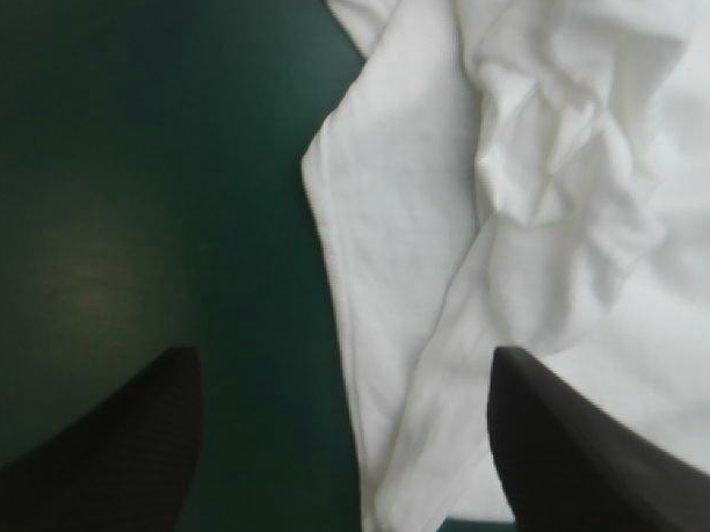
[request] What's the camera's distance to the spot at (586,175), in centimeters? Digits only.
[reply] 18
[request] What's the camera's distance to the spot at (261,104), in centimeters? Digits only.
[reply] 21
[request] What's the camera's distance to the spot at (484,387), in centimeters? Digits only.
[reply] 21
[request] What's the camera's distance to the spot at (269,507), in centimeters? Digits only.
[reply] 24
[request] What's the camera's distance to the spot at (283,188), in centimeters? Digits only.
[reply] 21
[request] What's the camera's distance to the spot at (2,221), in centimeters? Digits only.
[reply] 21
